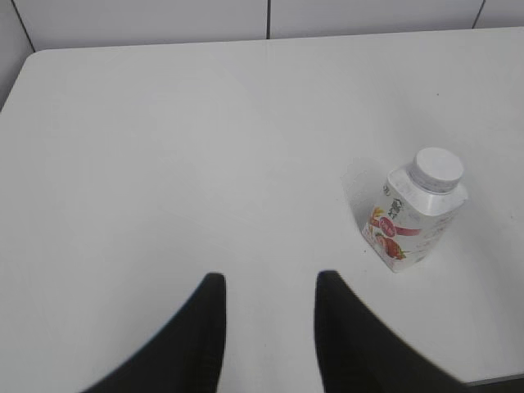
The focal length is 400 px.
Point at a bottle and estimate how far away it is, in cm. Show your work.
Pixel: (411, 216)
Edge pixels: (383, 183), (445, 228)
Apparent size = √((445 - 383)² + (228 - 183)²) = 77 px
Actual size ≈ 6.0 cm
Distance from the camera = focal length × actual size / apparent size = 400 × 6.0 / 77 = 31.2 cm
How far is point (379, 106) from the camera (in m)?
0.54
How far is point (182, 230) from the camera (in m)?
0.42
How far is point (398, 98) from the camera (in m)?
0.55
